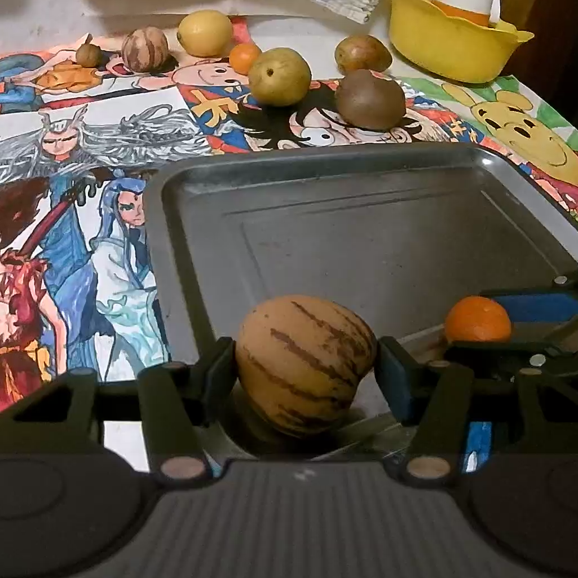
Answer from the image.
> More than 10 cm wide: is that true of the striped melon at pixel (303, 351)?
No.
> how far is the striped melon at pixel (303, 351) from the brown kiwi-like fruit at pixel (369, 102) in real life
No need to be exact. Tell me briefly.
Roughly 27 cm in a straight line.
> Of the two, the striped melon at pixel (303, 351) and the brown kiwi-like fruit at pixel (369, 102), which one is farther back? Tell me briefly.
Looks like the brown kiwi-like fruit.
